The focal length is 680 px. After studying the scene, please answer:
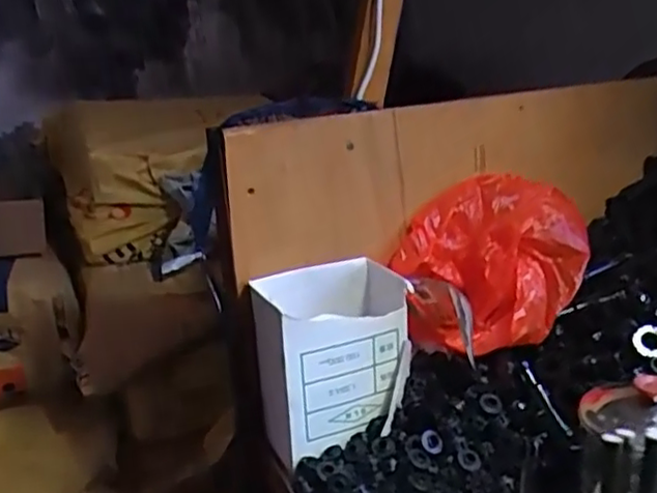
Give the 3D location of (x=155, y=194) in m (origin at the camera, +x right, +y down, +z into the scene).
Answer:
(-0.258, -0.078, 1.009)

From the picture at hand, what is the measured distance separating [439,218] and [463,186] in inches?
1.73

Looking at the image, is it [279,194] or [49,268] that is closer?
[279,194]

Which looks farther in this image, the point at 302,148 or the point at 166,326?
the point at 166,326

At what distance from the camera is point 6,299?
0.928 m

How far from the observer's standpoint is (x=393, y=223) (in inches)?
25.98

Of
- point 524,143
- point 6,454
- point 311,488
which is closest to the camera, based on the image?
point 311,488

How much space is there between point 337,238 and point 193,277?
0.457 m

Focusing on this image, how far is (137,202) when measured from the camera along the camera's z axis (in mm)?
1023

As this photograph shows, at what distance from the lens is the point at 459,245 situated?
63.2 centimetres

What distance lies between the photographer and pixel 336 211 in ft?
2.032

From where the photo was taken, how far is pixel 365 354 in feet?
1.865

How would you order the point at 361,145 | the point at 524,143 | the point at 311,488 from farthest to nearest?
the point at 524,143 > the point at 361,145 > the point at 311,488

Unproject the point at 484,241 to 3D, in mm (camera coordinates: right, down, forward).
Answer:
(142, -4, 616)

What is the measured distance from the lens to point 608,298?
60.5 cm

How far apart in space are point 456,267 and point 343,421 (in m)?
0.180

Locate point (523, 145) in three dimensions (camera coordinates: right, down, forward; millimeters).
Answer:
(207, -107, 716)

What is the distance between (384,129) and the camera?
0.617m

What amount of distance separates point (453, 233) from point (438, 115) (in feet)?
0.372

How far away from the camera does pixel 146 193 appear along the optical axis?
1009 millimetres

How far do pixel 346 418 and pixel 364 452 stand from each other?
1.34 inches

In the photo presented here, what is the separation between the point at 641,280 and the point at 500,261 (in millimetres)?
136
